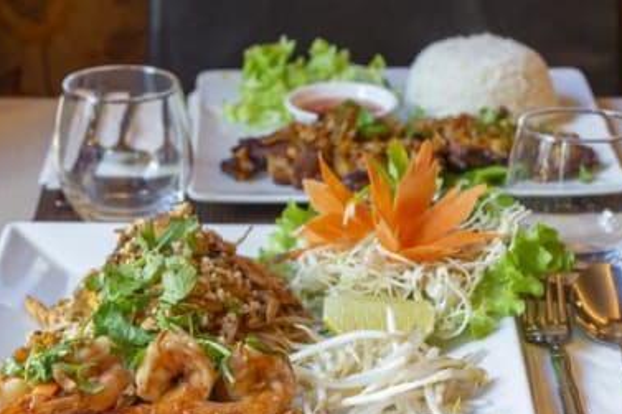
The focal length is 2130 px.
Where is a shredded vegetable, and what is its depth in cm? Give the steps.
Pixel: (406, 272)
Edge pixels: (289, 284), (504, 254)
Size in pixels = sqrt((504 - 289)**2 + (284 - 254)**2) = 217 px
Real size ~ 11.8 cm
Distance from the camera = focal length * real size / size in pixels = 2130 * 11.8 / 217 = 115.8 cm
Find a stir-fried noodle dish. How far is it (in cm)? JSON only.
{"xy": [274, 317], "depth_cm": 111.6}
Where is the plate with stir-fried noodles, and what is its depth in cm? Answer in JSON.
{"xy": [207, 352], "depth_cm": 103.7}
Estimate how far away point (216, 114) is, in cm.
151.1
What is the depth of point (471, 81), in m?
1.503
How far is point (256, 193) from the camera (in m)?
1.339
